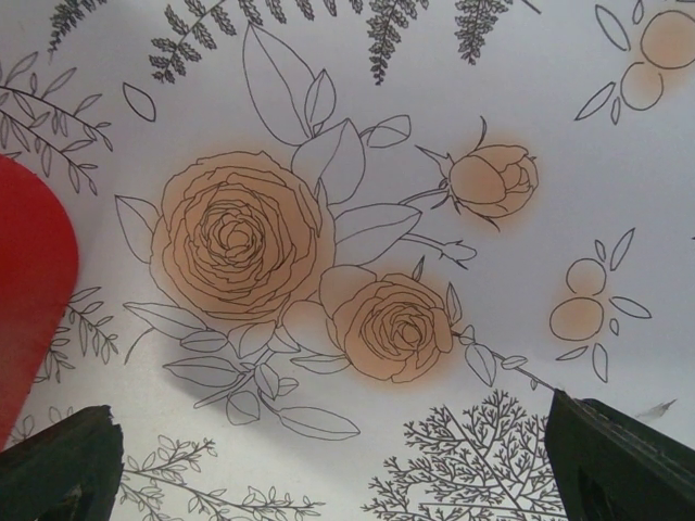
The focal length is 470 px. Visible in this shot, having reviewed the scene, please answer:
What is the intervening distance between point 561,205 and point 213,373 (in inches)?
3.51

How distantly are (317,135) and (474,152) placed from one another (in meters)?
0.034

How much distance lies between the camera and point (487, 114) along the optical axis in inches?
3.91

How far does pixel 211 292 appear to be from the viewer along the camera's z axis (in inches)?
4.20

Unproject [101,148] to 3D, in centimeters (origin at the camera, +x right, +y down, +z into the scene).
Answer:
(-5.3, -2.4, 9.9)

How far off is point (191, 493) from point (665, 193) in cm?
13.4

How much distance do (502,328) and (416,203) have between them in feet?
0.119

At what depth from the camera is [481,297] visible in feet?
0.356

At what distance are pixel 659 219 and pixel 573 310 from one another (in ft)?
0.089

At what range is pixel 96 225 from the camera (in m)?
0.102

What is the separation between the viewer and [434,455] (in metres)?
0.118

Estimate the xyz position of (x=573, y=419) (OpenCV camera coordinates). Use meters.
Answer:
(0.045, 0.032, 0.094)

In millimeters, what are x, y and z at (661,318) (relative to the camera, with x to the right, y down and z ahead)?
(74, 14, 111)

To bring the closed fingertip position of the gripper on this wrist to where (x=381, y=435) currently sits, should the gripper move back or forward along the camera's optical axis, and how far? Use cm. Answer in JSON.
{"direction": "forward", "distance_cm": 2.1}

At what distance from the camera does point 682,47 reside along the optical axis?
9.7 cm

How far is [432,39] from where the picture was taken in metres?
0.096

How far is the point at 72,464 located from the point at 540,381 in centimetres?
10.1

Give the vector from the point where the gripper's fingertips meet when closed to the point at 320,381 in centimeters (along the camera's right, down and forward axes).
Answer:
(-0.6, -0.5, 1.7)

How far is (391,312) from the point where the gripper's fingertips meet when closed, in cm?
2.9

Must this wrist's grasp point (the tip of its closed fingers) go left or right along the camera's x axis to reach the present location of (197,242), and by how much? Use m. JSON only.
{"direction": "left", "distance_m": 0.033}

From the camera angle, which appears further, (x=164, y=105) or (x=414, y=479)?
(x=414, y=479)

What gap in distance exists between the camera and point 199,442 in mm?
115

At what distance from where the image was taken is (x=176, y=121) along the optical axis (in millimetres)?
98
